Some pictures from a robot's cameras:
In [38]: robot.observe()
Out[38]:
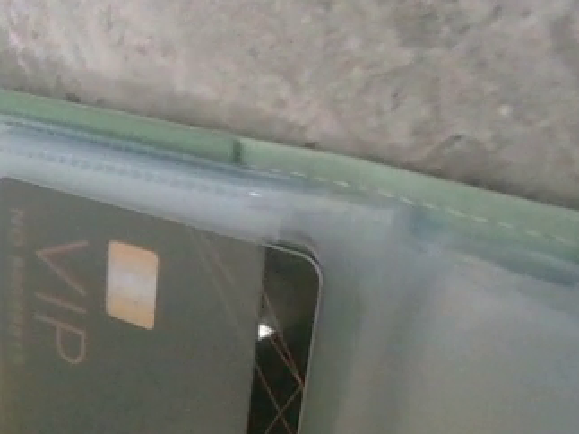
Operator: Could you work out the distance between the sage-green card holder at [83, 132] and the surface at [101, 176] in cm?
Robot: About 1.1 cm, straight-line.
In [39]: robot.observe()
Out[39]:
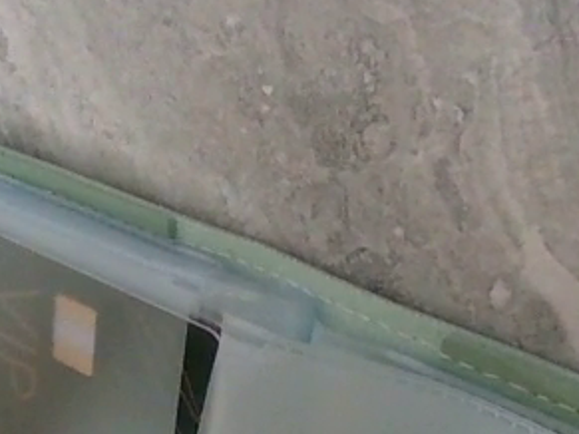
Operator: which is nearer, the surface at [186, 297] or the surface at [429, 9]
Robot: That's the surface at [429, 9].
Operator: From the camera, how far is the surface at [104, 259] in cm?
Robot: The depth is 12.5 cm.
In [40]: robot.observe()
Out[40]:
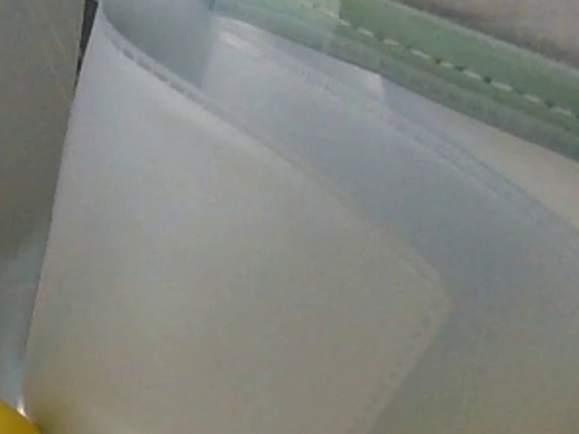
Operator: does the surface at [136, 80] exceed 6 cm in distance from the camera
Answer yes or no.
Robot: yes
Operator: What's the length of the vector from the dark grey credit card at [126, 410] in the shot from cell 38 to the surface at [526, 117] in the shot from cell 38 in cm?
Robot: Best guess: 7.0 cm.
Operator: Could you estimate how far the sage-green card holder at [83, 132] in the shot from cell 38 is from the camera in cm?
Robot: Its depth is about 10.9 cm.
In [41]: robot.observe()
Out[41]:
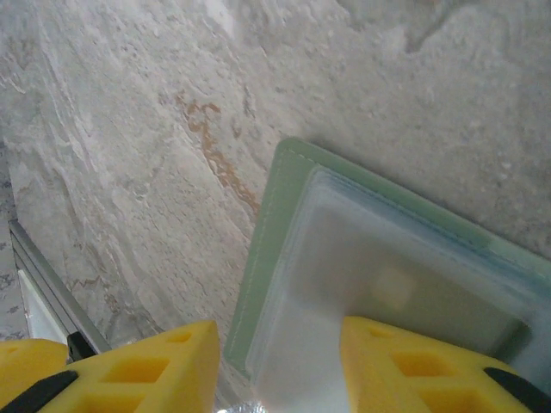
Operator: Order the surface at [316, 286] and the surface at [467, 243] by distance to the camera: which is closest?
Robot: The nearer one is the surface at [467, 243].
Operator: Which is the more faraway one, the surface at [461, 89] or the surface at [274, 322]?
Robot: The surface at [274, 322] is further.
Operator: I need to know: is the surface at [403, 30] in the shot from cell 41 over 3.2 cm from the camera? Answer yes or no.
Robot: yes
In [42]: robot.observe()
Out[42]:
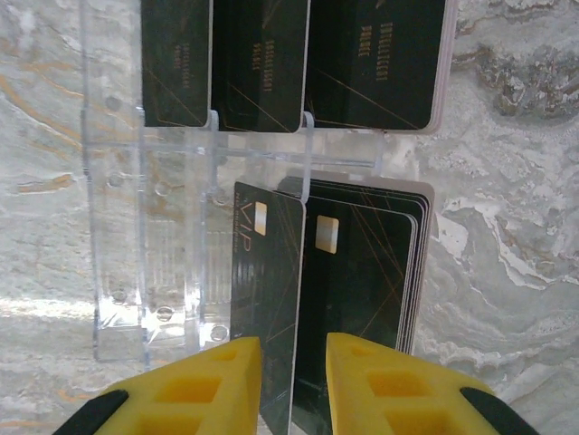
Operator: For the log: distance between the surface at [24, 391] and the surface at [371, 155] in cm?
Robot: Best guess: 22.9 cm.
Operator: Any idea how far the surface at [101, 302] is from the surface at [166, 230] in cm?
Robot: About 5.2 cm, straight-line.
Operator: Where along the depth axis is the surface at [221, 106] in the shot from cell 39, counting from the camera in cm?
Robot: I'd say 11.1 cm.
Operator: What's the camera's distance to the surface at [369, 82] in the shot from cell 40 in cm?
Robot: About 8.5 cm.
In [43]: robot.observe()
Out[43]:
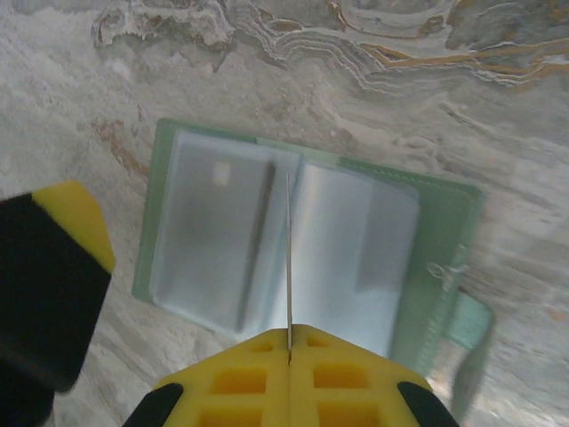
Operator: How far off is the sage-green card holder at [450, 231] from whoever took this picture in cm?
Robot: Depth: 13.8 cm.
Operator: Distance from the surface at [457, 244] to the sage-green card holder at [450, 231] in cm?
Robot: ~0.6 cm
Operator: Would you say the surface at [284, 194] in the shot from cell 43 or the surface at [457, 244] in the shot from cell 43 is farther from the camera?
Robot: The surface at [284, 194] in the shot from cell 43 is further away.
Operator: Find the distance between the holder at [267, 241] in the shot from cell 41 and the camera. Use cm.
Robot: I'd say 11.8 cm.
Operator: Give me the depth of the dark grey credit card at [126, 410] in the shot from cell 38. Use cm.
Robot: I'd say 10.4 cm.
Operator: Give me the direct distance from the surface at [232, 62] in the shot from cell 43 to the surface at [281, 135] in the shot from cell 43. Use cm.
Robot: About 4.7 cm, straight-line.
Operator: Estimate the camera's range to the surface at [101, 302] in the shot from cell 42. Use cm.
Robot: It's roughly 18.6 cm from the lens.
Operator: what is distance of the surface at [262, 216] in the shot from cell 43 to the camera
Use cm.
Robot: Looks like 16.6 cm.
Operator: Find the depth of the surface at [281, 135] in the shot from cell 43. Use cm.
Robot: It's about 16.6 cm away.
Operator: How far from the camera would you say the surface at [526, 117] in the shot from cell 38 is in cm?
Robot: Approximately 7.7 cm.
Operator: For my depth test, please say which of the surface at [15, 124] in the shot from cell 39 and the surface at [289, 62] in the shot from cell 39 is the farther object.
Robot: The surface at [15, 124] in the shot from cell 39 sits farther back.
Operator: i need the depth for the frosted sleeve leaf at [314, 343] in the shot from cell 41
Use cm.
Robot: 10.8 cm from the camera.
